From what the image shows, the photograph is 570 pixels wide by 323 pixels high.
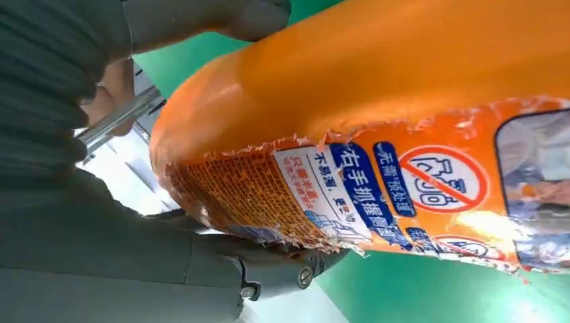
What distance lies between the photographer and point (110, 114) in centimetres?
86.3

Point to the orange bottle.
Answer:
(376,101)
